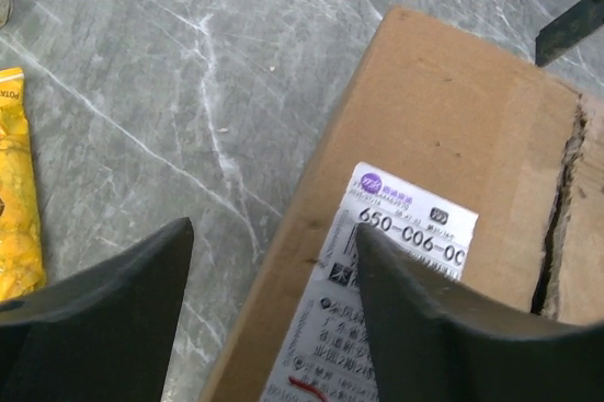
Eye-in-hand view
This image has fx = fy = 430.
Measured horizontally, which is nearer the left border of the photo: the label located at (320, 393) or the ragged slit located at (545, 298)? the label
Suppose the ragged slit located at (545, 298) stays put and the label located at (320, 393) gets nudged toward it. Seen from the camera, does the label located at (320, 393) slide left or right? right
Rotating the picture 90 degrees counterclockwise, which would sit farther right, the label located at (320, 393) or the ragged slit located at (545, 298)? the label
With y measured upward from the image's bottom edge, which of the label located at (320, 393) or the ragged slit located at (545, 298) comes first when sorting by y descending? the ragged slit
